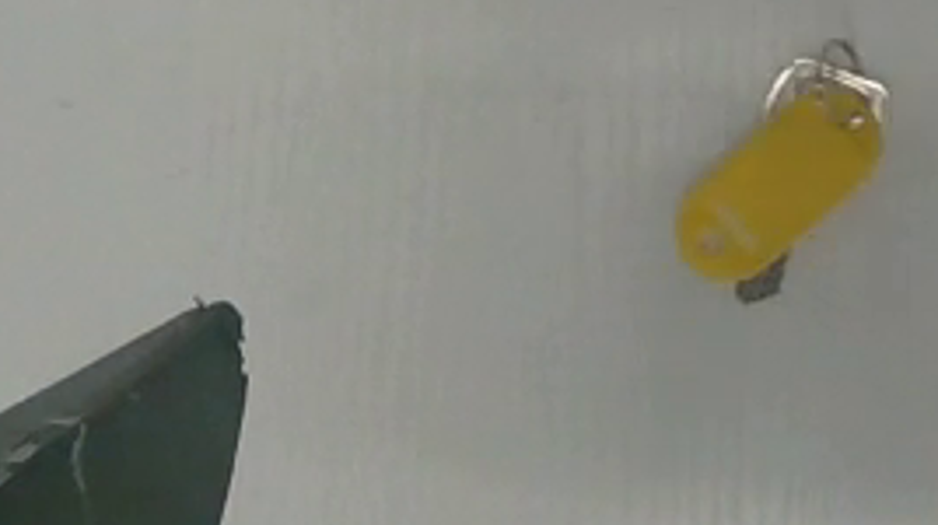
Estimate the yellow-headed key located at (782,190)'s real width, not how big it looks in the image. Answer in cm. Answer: About 2.3 cm across.
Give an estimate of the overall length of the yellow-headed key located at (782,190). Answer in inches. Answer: Maybe 2.1 in.
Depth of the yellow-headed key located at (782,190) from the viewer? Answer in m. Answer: I'd estimate 0.271 m.
